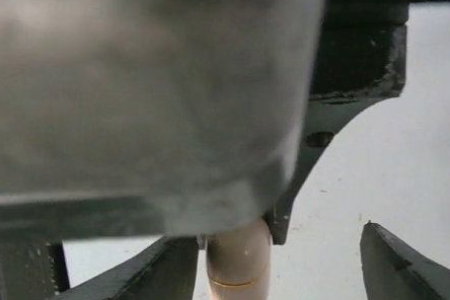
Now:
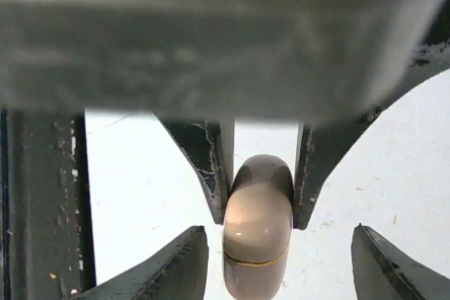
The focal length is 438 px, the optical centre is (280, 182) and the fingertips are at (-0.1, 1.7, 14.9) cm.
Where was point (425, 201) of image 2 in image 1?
[386, 196]
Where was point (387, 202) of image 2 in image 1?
[351, 201]
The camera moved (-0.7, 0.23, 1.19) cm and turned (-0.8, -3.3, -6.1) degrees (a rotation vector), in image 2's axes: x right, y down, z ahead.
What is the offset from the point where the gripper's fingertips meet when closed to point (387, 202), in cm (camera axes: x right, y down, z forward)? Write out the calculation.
Match in image 1: (351, 201)
Lens distortion: small
Corrected for the turn = (351, 201) rotated by (0.8, 3.3, 6.1) degrees = (375, 204)
Parallax in x = 375 - 387 = -12 px
Pixels from centre = 375 - 280 = 95 px
Depth = (focal length × move right - pixels from centre × move ahead) / parallax = (438 × (-0.7) - 95 × 1.19) / (-12) = (-306.6 - 113.05) / (-12) = -419.65 / (-12) = 35.0 cm
Right of the camera = (x - centre x) × depth / focal length = (387 - 280) × 35.0 / 438 = 8.6 cm
Down from the camera = (y - centre y) × depth / focal length = (202 - 182) × 35.0 / 438 = 1.6 cm
From the fingertips = (right, down, depth) - fingertips = (8.6, 1.6, 35.0) - (-0.1, 1.7, 14.9) = (8.7, -0.1, 20.1) cm
Between the fingers? no
